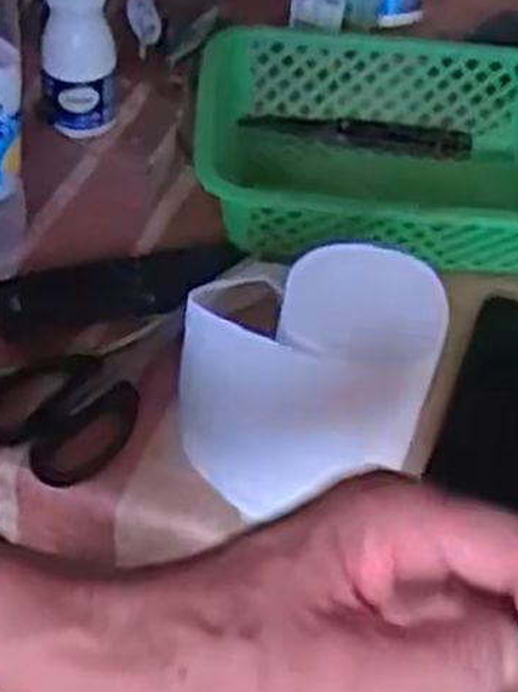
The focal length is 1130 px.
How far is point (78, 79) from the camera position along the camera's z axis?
719 mm

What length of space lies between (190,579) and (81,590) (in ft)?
0.109

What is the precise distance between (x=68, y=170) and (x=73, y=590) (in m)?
0.442

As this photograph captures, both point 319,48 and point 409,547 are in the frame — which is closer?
point 409,547

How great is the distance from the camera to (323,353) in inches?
18.79

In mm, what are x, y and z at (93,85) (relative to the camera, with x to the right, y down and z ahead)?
(-106, -166, 727)

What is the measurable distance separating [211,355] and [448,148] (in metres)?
0.344

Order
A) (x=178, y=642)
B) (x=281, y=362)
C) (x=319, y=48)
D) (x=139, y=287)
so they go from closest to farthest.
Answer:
(x=178, y=642)
(x=281, y=362)
(x=139, y=287)
(x=319, y=48)

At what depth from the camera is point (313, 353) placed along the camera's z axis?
477 millimetres

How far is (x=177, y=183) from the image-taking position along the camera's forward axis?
0.708 metres

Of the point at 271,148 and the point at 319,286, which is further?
the point at 271,148

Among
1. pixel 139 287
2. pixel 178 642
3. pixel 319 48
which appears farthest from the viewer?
pixel 319 48

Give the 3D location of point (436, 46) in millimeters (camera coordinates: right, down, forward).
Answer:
(117, -197, 755)

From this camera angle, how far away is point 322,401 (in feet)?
1.596

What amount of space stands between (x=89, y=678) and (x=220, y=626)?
0.042 metres

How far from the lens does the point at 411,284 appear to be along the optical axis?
50.3cm

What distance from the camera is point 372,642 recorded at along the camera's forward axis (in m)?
0.303

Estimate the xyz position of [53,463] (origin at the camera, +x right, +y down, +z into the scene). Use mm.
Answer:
(-104, 59, 571)

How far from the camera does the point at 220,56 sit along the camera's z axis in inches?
29.88

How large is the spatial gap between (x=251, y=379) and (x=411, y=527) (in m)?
0.193

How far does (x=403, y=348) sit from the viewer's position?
48.0 centimetres

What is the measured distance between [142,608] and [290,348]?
0.599 ft

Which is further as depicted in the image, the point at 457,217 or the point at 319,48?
the point at 319,48
